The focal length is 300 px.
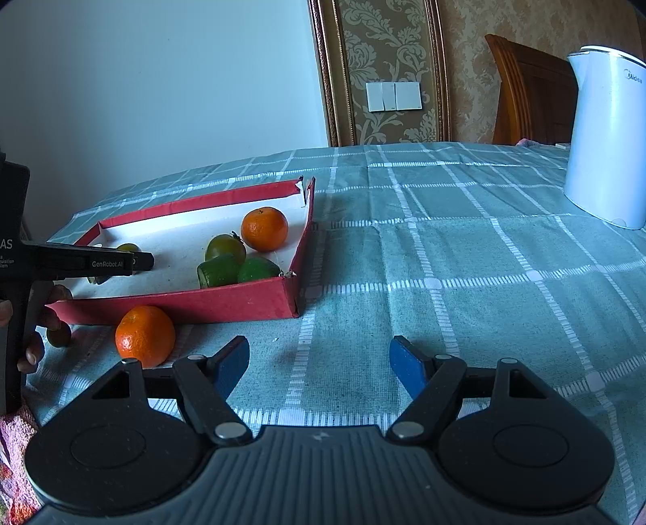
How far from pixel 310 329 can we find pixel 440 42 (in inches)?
38.21

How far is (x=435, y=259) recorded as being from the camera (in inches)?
9.36

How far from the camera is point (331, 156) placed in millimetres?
560

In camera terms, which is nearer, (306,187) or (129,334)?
(129,334)

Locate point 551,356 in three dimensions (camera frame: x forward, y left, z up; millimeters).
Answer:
(139, -141, -53)

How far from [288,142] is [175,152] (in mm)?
363

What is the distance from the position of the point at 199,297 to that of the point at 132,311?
5.2cm

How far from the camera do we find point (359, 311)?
0.20 meters

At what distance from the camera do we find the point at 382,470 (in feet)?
0.15

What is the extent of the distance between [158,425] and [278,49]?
0.95 m

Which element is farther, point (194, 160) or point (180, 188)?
point (194, 160)

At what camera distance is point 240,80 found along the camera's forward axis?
0.74 metres

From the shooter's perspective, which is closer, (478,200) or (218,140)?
(478,200)

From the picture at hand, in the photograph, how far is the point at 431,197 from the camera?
0.34 meters

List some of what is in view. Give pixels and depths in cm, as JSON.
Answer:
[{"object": "loose orange", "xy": [144, 335], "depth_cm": 16.4}, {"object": "counter", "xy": [444, 282], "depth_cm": 21.3}]

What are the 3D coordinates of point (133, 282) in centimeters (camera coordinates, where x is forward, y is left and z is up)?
(26.6, 19.1, -1.4)

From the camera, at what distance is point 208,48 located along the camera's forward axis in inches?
26.37

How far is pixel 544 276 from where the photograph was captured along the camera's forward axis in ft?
0.65
